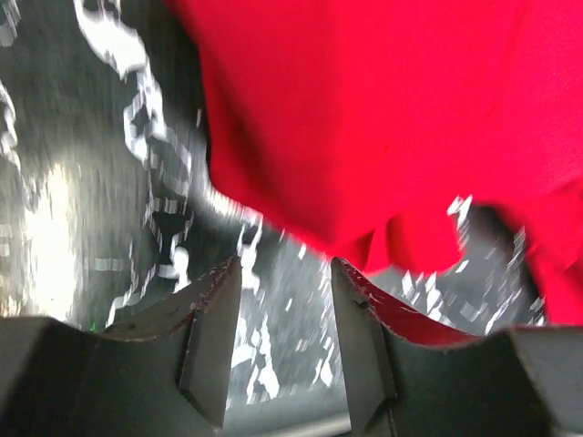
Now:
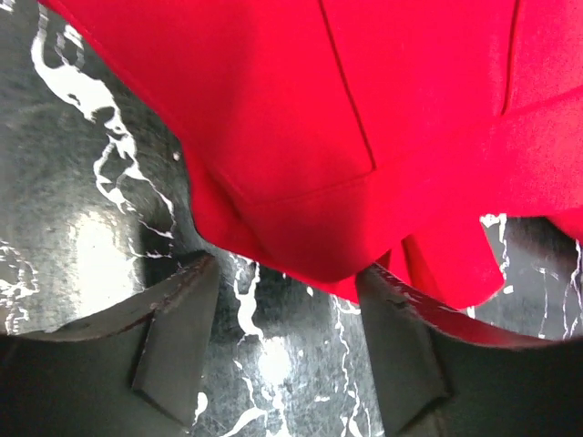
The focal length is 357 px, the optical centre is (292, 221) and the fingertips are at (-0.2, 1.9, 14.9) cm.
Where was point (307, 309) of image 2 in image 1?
[299, 265]
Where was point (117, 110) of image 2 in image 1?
[149, 67]
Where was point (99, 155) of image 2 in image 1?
[129, 107]
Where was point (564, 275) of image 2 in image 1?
[507, 254]
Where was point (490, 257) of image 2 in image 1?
[452, 238]
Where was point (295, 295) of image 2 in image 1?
[291, 250]
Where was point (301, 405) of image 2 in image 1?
[284, 349]
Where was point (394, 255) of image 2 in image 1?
[377, 235]
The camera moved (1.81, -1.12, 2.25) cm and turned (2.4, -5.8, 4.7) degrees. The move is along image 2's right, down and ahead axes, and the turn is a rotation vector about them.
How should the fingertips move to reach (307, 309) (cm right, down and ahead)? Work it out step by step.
Match in image 1: (299, 265)
Lens distortion: small
Corrected for the turn = (299, 265) rotated by (-2.4, 5.8, -4.7) degrees = (340, 278)
Shift in x = 340 - 307 = 33 px
Pixels from centre = 340 - 292 = 48 px
Depth = (focal length * move right - pixels from centre * move ahead) / shift = (357 * 1.81 - 48 * 2.25) / 33 = (646.17 - 108) / 33 = 538.17 / 33 = 16.3 cm
Right of the camera = (x - centre x) * depth / focal length = (307 - 292) * 16.3 / 357 = 0.7 cm
Down from the camera = (y - centre y) * depth / focal length = (309 - 221) * 16.3 / 357 = 4.0 cm
Offset = (right, down, depth) - fingertips = (0.7, 4.0, 16.3) - (-0.2, 1.9, 14.9) = (0.9, 2.1, 1.4) cm
Between the fingers? no
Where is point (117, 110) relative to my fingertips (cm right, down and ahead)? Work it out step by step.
Match in image 1: (149, 67)
Lens distortion: small
Corrected for the turn = (149, 67) rotated by (-2.4, 5.8, -4.7) degrees = (181, 100)
Shift in x = 181 - 117 = 64 px
Pixels from centre = 181 - 292 = -111 px
Depth = (focal length * move right - pixels from centre * move ahead) / shift = (357 * 1.81 - (-111) * 2.25) / 64 = (646.17 - (-249.75)) / 64 = 895.92 / 64 = 14.0 cm
Right of the camera = (x - centre x) * depth / focal length = (117 - 292) * 14.0 / 357 = -6.9 cm
Down from the camera = (y - centre y) * depth / focal length = (110 - 221) * 14.0 / 357 = -4.4 cm
Offset = (right, down, depth) - fingertips = (-6.9, -4.4, 14.0) - (-0.2, 1.9, 14.9) = (-6.7, -6.3, -0.9) cm
Between the fingers? no
